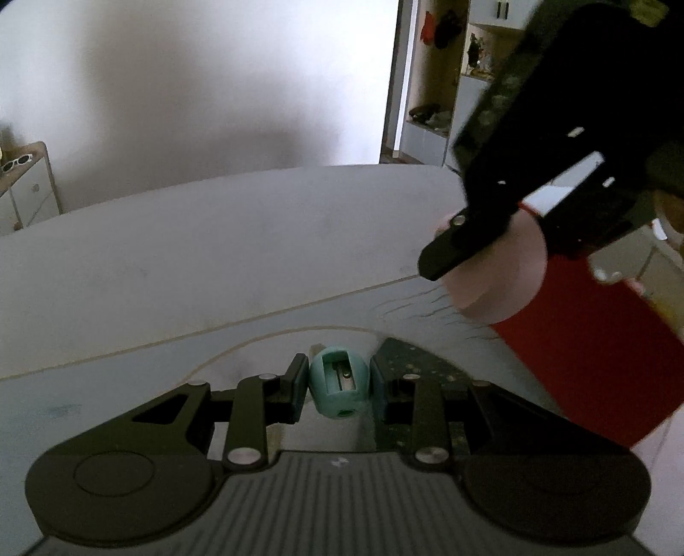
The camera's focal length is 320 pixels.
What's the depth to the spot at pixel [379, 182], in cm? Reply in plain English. The depth of the spot at pixel [379, 182] is 46.9 cm.
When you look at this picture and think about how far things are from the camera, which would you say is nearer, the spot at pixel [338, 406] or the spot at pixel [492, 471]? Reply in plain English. The nearer to the camera, of the spot at pixel [338, 406] and the spot at pixel [492, 471], is the spot at pixel [492, 471].
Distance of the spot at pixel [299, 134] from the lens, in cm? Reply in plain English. The spot at pixel [299, 134] sits 104.4 cm from the camera.
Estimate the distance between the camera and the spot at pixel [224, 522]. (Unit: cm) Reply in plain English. Relative to the camera, the spot at pixel [224, 522] sits at a depth of 4.1 cm.
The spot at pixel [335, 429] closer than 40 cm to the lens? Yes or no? yes
